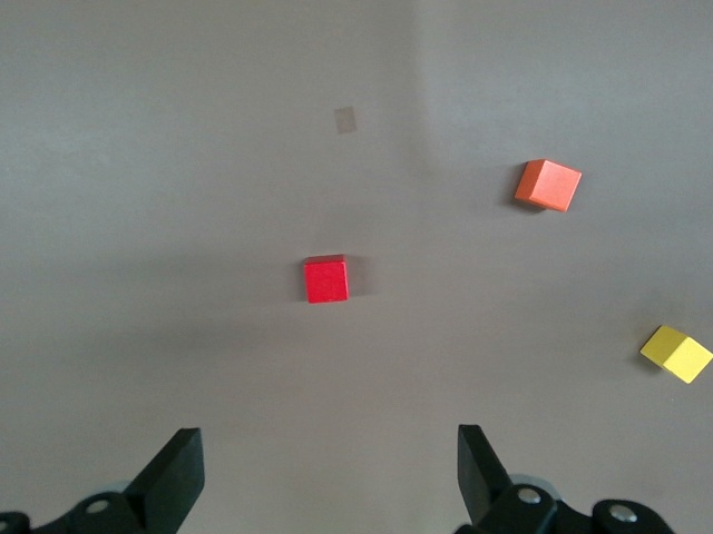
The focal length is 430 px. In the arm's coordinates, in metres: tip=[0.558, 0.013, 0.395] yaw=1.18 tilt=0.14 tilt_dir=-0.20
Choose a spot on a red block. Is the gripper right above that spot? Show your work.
Red block: at (325, 272)
Where the gripper would land: (343, 251)
Gap right in the picture ≈ -0.020 m
Gap up in the picture ≈ -0.016 m
Picture right, in the arm's axes = (cos(yaw), sin(yaw)) = (cos(1.18), sin(1.18)) = (0.381, 0.925)
Picture up, in the arm's axes = (-sin(yaw), cos(yaw)) = (-0.925, 0.381)
Move = gap right × picture right + gap up × picture up = -0.020 × (0.381, 0.925) + (-0.016) × (-0.925, 0.381) = (0.007, -0.025) m
Target = tip + move = (0.558, 0.013) + (0.007, -0.025) = (0.565, -0.012) m
Distance to move = √(0.007² + (-0.025)²) = 0.026 m
Lined up (within 0.02 m)? 0.026 ≥ 0.02, so no
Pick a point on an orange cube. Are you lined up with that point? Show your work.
Orange cube: at (548, 184)
Where the gripper would land: (343, 251)
Gap right in the picture ≈ 0.241 m
Gap up in the picture ≈ 0.083 m
Picture right, in the arm's axes = (cos(yaw), sin(yaw)) = (cos(1.18), sin(1.18)) = (0.381, 0.925)
Picture up, in the arm's axes = (-sin(yaw), cos(yaw)) = (-0.925, 0.381)
Move = gap right × picture right + gap up × picture up = 0.241 × (0.381, 0.925) + 0.083 × (-0.925, 0.381) = (0.015, 0.255) m
Target = tip + move = (0.558, 0.013) + (0.015, 0.255) = (0.573, 0.268) m
Distance to move = √(0.015² + 0.255²) = 0.255 m
Lined up (within 0.02 m)? 0.255 ≥ 0.02, so no
